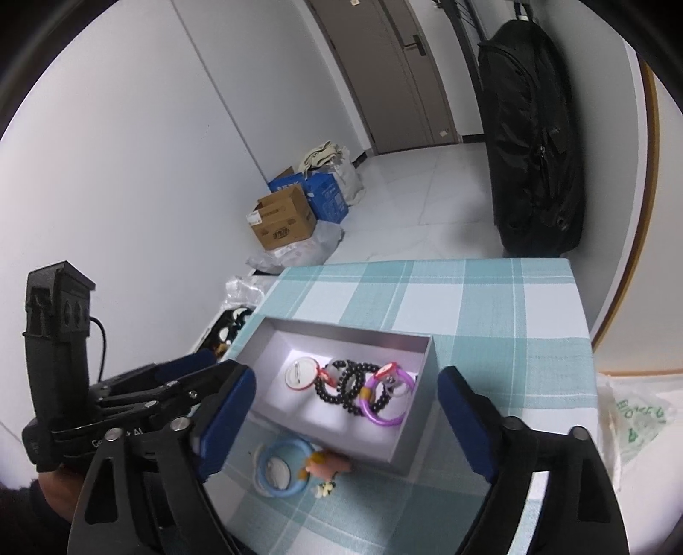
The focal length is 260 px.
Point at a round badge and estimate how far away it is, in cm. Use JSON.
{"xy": [299, 376], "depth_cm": 27.6}
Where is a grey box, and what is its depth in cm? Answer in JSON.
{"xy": [276, 343], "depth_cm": 29.0}
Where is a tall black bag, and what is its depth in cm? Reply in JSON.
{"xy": [527, 110], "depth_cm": 22.2}
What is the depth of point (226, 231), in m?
1.127
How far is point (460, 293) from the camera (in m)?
0.280
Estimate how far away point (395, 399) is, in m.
0.219
